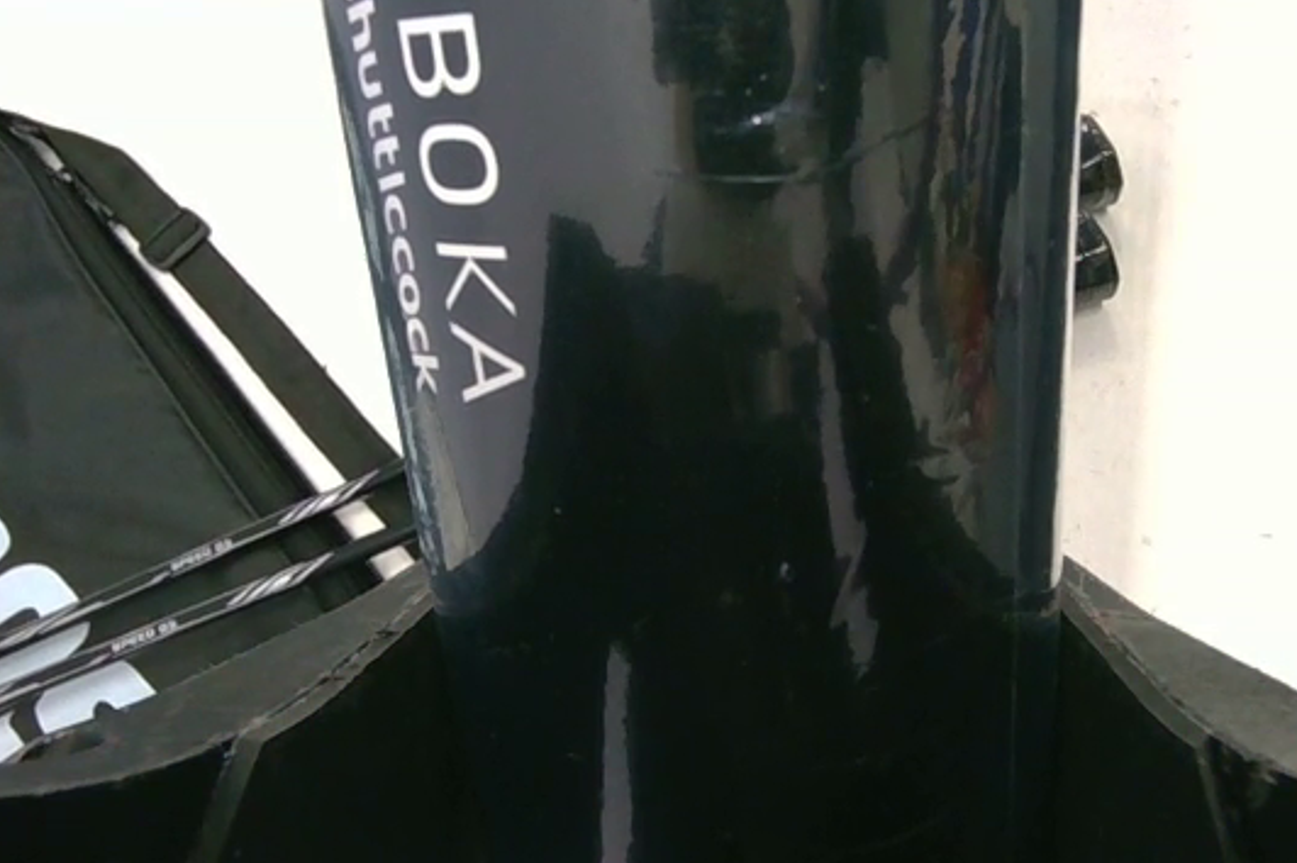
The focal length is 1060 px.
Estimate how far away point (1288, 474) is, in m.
0.306
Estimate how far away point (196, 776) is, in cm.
6.5
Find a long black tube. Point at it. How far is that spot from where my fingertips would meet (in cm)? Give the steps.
Where the fingertips would meet: pixel (765, 550), depth ~ 14.9 cm
Long black tube: pixel (710, 40), depth ~ 7.3 cm
Forward = object depth - fingertip depth = 7.3 - 14.9 = -7.6 cm
Right of the fingertips ~ -0.1 cm
Down from the fingertips ~ -4.4 cm
Total distance = sqrt(forward**2 + right**2 + down**2) = sqrt((-7.6)**2 + (-0.1)**2 + (-4.4)**2) = 8.8 cm
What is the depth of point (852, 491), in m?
0.084
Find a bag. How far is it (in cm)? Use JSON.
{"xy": [28, 442], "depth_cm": 35.1}
